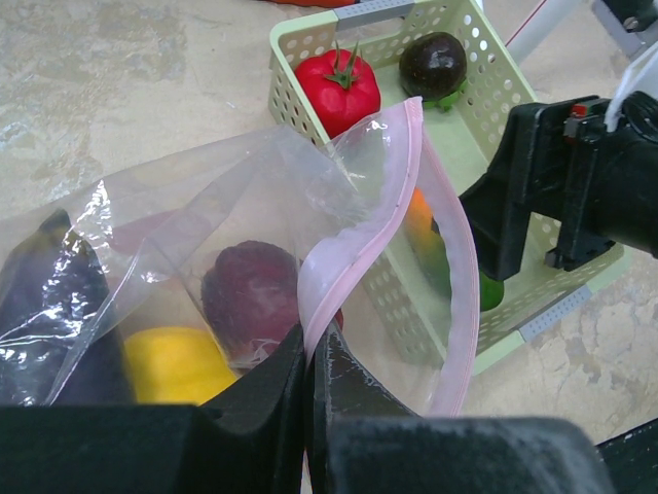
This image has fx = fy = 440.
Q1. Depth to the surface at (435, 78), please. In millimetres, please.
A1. 409

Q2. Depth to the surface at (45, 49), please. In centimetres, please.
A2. 36.7

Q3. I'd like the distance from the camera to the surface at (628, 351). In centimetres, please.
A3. 43.9

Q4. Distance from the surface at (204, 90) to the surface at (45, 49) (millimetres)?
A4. 127

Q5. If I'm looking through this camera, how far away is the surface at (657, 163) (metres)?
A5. 0.212

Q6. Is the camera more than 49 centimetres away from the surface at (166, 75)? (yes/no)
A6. no

